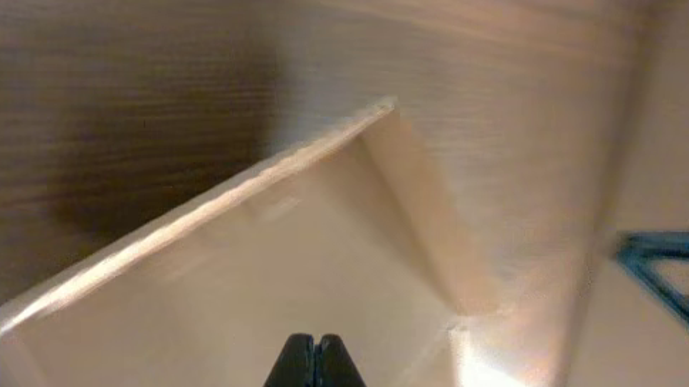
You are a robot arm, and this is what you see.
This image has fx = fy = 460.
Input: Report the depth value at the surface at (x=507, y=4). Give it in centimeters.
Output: Measured from the camera, the surface at (x=507, y=4) is 41.7 centimetres away.
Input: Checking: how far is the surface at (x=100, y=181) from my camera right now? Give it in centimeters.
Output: The camera sees the surface at (x=100, y=181) at a depth of 20.4 centimetres.
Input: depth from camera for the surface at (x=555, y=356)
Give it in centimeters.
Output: The camera sees the surface at (x=555, y=356) at a depth of 85.7 centimetres.
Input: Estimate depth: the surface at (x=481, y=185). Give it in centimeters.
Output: As far as I can tell, the surface at (x=481, y=185) is 47.2 centimetres from the camera.
